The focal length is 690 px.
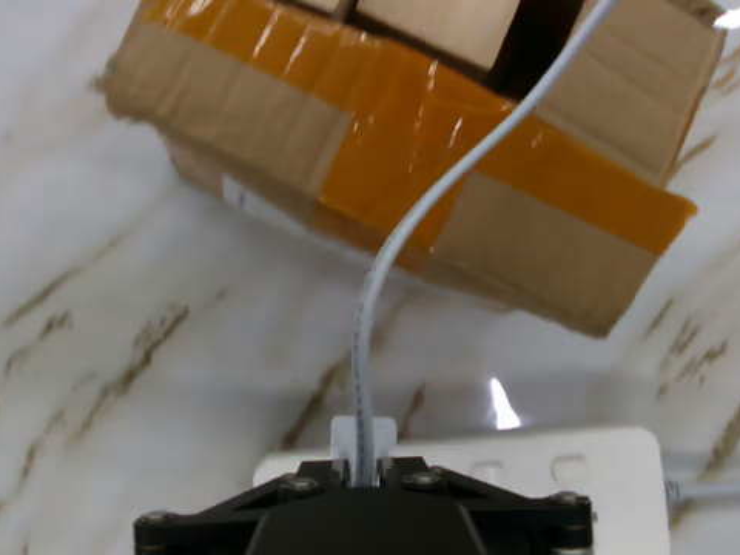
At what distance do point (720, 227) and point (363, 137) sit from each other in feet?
0.88

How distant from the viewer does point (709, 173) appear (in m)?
0.42

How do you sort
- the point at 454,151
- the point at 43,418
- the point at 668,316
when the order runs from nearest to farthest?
the point at 454,151
the point at 43,418
the point at 668,316

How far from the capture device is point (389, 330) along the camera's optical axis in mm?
388

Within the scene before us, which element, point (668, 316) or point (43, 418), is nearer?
point (43, 418)

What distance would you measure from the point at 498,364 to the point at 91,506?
230 millimetres

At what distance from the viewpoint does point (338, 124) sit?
9.86 inches

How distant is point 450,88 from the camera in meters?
0.25

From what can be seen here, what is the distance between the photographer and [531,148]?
0.24m

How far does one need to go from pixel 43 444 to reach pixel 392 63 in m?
0.27

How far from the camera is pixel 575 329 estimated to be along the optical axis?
0.26 meters

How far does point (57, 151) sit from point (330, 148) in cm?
20.5

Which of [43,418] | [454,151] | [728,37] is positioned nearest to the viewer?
[454,151]

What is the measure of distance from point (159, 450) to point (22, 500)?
0.235 feet

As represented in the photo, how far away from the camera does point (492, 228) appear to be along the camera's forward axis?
0.25 metres

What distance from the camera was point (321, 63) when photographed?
0.25 meters

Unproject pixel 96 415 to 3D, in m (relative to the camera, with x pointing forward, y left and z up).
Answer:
(0.366, 0.144, -0.072)

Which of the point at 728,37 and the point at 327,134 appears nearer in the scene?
the point at 327,134

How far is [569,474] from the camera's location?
359 millimetres

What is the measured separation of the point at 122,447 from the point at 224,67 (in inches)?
8.46

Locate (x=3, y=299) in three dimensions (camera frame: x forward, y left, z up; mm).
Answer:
(369, 193, -12)

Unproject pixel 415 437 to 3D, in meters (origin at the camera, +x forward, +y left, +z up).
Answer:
(0.380, -0.025, -0.087)

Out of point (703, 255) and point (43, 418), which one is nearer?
point (43, 418)
